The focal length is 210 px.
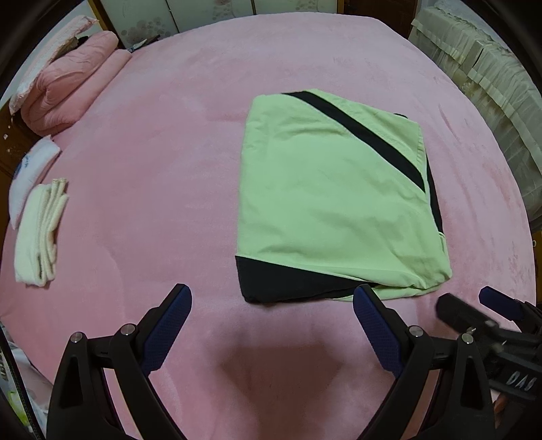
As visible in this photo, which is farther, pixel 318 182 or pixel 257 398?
pixel 318 182

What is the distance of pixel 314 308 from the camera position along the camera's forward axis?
217 mm

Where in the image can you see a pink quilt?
(68, 88)

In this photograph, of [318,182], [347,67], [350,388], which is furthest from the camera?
[347,67]

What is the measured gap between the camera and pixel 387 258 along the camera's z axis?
0.22 meters

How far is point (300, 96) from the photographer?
0.31 m

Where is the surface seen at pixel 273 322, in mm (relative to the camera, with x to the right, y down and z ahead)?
(4, 105, 217)

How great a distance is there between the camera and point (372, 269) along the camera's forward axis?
22.0 cm

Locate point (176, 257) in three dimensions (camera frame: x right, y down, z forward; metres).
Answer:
(-0.124, 0.038, 0.256)

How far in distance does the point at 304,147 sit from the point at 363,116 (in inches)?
5.10

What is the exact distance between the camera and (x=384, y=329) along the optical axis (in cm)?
7.6

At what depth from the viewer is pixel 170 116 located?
36.8 centimetres

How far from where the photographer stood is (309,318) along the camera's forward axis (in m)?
0.21

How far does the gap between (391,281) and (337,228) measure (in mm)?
93

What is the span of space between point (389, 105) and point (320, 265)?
346 millimetres

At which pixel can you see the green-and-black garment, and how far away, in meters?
(325, 196), 0.259 meters

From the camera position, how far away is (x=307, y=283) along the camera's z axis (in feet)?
0.74

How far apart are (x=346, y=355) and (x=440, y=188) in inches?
10.91

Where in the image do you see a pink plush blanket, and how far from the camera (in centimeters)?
[142, 190], 30.4 centimeters

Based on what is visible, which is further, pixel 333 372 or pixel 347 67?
pixel 347 67
